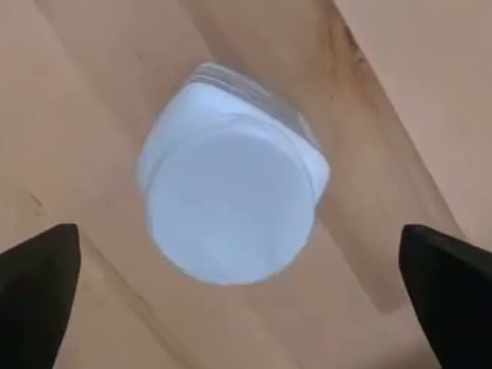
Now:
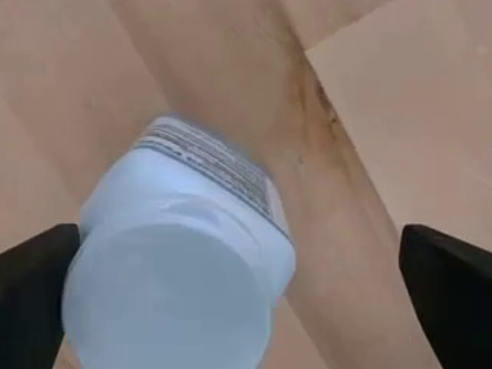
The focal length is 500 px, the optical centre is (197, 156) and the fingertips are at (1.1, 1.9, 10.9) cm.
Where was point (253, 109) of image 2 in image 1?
[287, 53]
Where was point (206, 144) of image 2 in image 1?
[245, 84]
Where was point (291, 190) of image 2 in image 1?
[323, 125]
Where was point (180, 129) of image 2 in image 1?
[221, 71]
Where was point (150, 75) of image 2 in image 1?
[194, 29]
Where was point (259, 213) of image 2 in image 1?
[297, 133]
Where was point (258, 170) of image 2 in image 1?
[293, 107]
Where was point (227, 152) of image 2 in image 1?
[264, 90]
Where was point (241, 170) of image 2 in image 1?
[277, 105]
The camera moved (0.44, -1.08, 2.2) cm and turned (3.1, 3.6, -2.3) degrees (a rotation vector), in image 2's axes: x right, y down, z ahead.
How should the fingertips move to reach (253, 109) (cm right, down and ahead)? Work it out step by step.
Match in image 1: (287, 53)
Lens distortion: small
Corrected for the turn = (287, 53) rotated by (-3.1, -3.6, 2.3) degrees = (258, 85)
Parallax in y = 85 - 109 = -24 px
Pixels from centre = 85 - 156 = -71 px
Depth = (focal length · move down - pixels from centre · move ahead) / parallax = (500 · (-1.08) - (-71) · 2.2) / (-24) = (-540 - (-156.2)) / (-24) = -383.8 / (-24) = 16.0 cm
Right of the camera = (x - centre x) · depth / focal length = (253 - 197) · 16.0 / 500 = 1.8 cm
Down from the camera = (y - centre y) · depth / focal length = (109 - 156) · 16.0 / 500 = -1.5 cm
Offset = (right, down, depth) - fingertips = (1.8, -1.5, 16.0) - (1.1, 1.9, 10.9) = (0.7, -3.4, 5.1) cm
Between the fingers? no
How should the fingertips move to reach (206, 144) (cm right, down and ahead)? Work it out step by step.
Match in image 1: (245, 84)
Lens distortion: small
Corrected for the turn = (245, 84) rotated by (-3.1, -3.6, 2.3) degrees = (216, 113)
Parallax in y = 113 - 144 = -31 px
Pixels from centre = 113 - 156 = -43 px
Depth = (focal length · move down - pixels from centre · move ahead) / parallax = (500 · (-1.08) - (-43) · 2.2) / (-31) = (-540 - (-94.6)) / (-31) = -445.4 / (-31) = 14.4 cm
Right of the camera = (x - centre x) · depth / focal length = (206 - 197) · 14.4 / 500 = 0.3 cm
Down from the camera = (y - centre y) · depth / focal length = (144 - 156) · 14.4 / 500 = -0.3 cm
Offset = (right, down, depth) - fingertips = (0.3, -0.3, 14.4) - (1.1, 1.9, 10.9) = (-0.8, -2.2, 3.5) cm
Between the fingers? no
